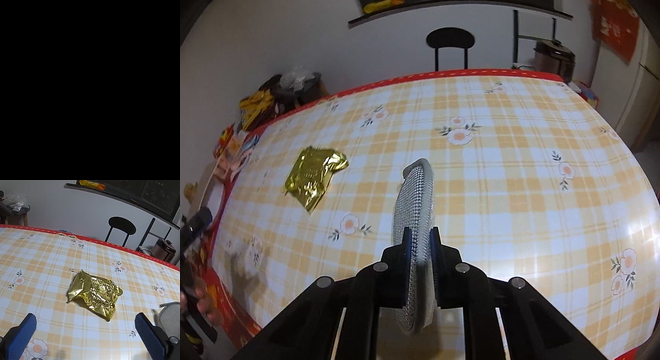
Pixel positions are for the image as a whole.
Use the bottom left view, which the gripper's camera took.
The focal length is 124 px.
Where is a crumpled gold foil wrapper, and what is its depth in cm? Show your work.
Location: (95, 293)
Edges: (71, 283), (115, 303)
Size in the image = √((115 - 71)² + (303 - 283)²) = 48 px
Real size ≈ 12.5 cm
Distance = focal length · real size / size in the image = 124 · 12.5 / 48 = 32.3 cm
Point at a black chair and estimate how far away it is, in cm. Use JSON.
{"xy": [121, 227], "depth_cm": 95.6}
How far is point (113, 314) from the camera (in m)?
0.291
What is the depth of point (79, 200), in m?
1.014
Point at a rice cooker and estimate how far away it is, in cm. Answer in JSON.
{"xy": [165, 249], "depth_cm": 112.6}
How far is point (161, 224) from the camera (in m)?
1.260
